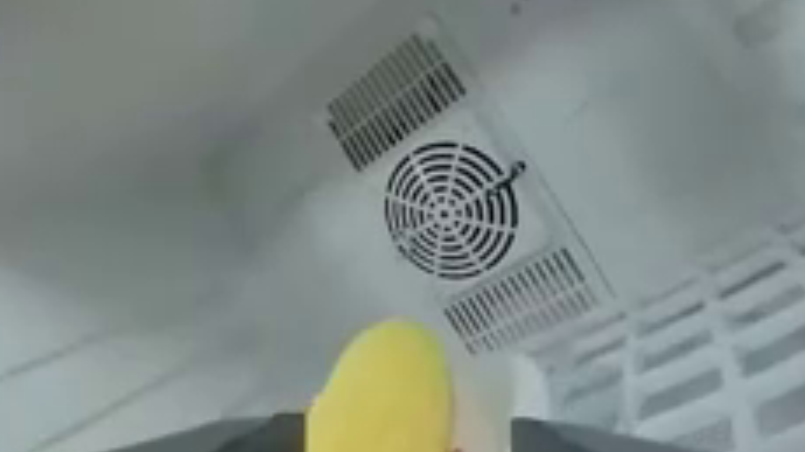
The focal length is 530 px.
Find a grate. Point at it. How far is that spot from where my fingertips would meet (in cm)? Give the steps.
Where the fingertips would meet: at (369, 404), depth ≈ 10.7 cm
Grate: at (411, 82), depth ≈ 30.7 cm
Forward = object depth - fingertip depth = 30.7 - 10.7 = 20.0 cm
Right of the fingertips ≈ 1.3 cm
Down from the fingertips ≈ -9.6 cm
Distance = √(forward² + right² + down²) = √(20.0² + 1.3² + (-9.6)²) = 22.2 cm
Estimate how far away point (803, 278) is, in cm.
15.8
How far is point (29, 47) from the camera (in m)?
0.187
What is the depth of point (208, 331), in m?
0.332
